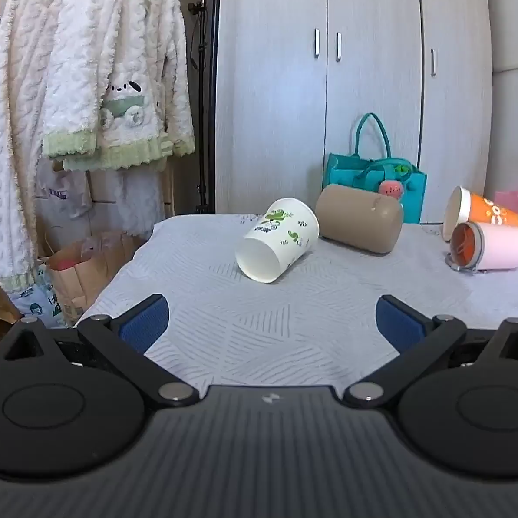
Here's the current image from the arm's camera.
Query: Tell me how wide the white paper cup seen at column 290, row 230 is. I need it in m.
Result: 0.054 metres.
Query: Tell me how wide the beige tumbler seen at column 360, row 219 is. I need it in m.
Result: 0.071 metres.
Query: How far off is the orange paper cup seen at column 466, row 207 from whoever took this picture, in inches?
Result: 16.3 inches.
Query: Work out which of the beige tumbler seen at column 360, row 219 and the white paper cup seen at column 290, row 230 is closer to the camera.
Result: The white paper cup.
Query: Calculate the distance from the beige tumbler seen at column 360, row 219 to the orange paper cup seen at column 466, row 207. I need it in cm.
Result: 18.1 centimetres.
